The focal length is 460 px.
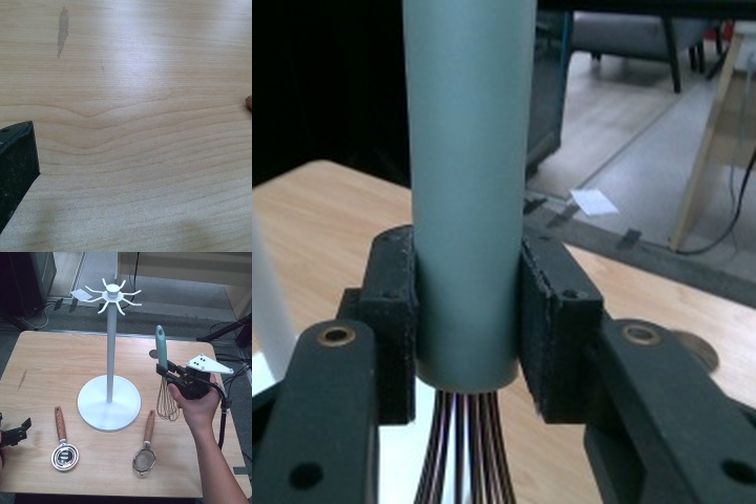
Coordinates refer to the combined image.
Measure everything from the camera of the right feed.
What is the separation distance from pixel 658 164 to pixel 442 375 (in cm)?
220.8

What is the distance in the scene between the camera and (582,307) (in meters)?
0.077

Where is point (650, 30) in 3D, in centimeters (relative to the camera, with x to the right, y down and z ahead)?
(83.0, -128.4, 278.2)

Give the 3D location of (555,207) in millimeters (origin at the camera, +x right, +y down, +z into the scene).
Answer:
(194, -177, 1845)

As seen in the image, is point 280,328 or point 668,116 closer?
point 280,328

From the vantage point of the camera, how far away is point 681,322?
0.414m

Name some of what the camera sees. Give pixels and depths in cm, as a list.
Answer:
- handle (469, 187): 8.3 cm

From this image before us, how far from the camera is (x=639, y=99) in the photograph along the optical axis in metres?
2.858

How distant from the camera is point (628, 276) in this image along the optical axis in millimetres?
461

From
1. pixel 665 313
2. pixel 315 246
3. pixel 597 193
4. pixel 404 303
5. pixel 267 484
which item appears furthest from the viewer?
pixel 597 193

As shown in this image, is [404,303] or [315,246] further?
[315,246]

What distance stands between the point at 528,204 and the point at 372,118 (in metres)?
0.717

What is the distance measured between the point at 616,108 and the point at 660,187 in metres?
0.968

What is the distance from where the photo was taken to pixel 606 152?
2263 mm

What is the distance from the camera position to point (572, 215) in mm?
1799

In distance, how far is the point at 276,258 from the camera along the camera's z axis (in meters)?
0.462

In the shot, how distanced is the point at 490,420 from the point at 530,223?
5.459 ft

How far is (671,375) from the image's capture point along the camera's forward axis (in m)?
0.068
